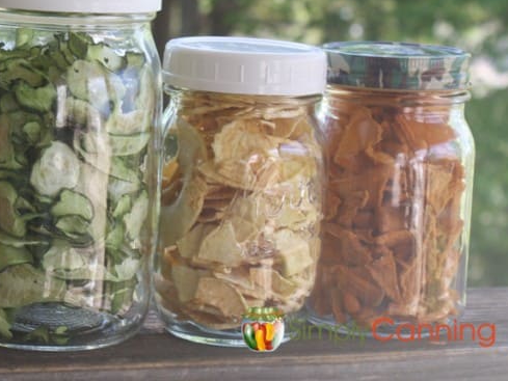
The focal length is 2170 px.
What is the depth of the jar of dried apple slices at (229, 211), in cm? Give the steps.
Edge pixels: (246, 36), (233, 347)
Physical size ≈ 13.6 cm
Apparent size = √((246 - 233)² + (347 - 36)²) = 311 px
Depth = focal length · physical size / apparent size = 2170 · 13.6 / 311 = 94.9 cm
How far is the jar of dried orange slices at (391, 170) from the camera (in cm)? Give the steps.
Edge pixels: (404, 42), (385, 332)
Physical size ≈ 13.0 cm
Apparent size = √((404 - 385)² + (332 - 42)²) = 291 px
Depth = focal length · physical size / apparent size = 2170 · 13.0 / 291 = 96.9 cm
